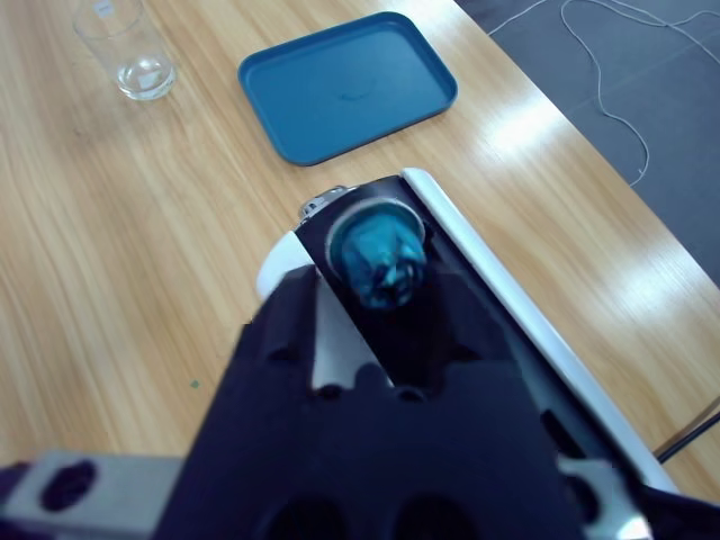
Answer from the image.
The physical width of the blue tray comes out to 23.8 cm.
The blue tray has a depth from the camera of 41.3 cm.
